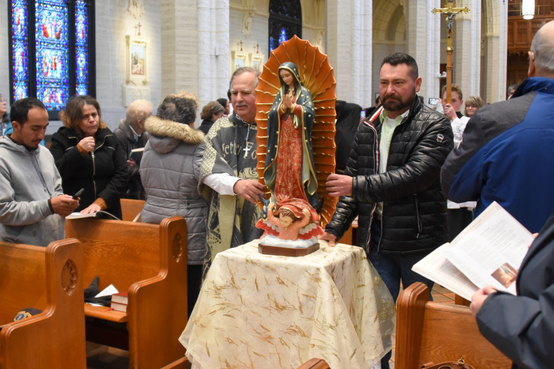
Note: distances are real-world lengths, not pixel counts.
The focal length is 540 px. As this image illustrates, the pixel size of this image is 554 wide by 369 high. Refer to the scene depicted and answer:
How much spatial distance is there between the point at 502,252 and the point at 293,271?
1130 mm

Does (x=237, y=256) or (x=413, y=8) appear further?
(x=413, y=8)

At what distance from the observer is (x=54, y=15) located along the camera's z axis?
1070 cm

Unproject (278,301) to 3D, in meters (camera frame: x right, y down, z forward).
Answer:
(0.01, 0.53, 2.45)

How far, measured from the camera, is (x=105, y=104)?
1127cm

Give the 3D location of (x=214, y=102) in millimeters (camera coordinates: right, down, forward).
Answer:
(-730, -964, 6363)

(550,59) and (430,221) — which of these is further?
(430,221)

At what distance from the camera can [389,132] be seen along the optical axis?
2.76 metres

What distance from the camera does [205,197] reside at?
129 inches

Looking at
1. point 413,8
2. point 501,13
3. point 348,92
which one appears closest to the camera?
point 348,92

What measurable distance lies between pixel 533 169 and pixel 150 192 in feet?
8.02

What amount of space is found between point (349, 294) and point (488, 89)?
2217cm

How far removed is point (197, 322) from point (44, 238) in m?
1.26

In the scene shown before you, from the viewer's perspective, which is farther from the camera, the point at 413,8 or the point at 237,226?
the point at 413,8

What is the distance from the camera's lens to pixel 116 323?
357 cm

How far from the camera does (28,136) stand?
314 cm

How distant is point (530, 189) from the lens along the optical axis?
1.77 meters

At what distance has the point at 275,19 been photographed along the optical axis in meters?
17.9

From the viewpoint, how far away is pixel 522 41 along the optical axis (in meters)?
24.1

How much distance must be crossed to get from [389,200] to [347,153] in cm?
121

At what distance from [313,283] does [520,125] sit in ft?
3.50

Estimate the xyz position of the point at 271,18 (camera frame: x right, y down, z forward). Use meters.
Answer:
(-0.17, -5.46, 17.75)

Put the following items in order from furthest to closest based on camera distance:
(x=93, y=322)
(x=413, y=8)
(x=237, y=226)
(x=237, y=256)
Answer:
1. (x=413, y=8)
2. (x=93, y=322)
3. (x=237, y=226)
4. (x=237, y=256)
